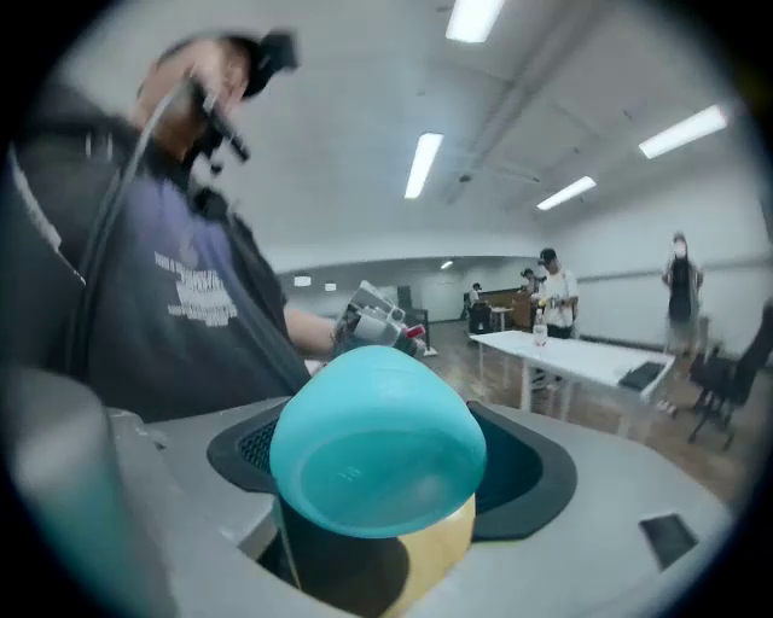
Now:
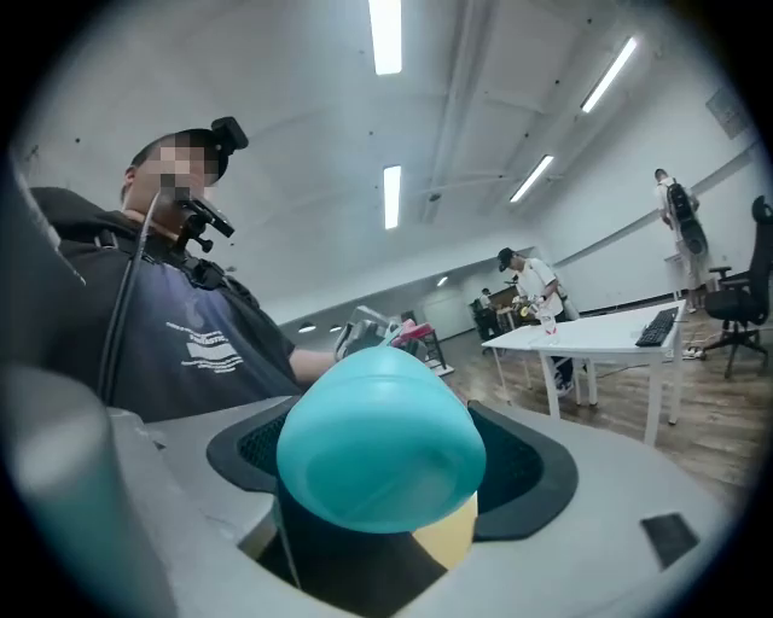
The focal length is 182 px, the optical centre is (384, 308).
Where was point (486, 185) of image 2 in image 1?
[519, 183]
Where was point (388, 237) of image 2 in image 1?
[405, 206]
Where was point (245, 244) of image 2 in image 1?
[257, 181]
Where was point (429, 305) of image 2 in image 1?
[427, 285]
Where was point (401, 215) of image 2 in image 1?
[425, 187]
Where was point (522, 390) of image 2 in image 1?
[497, 389]
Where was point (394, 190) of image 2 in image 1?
[426, 159]
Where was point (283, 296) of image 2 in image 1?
[282, 243]
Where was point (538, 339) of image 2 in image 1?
[525, 347]
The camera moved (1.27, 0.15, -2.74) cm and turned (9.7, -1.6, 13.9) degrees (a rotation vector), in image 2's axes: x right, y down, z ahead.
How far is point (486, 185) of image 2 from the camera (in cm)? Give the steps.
In image 1: (519, 183)
Lens distortion: too large to triangulate
Depth ≈ 340.6 cm
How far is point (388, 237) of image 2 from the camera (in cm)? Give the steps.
In image 1: (405, 206)
Lens distortion: too large to triangulate
Depth ≈ 443.3 cm
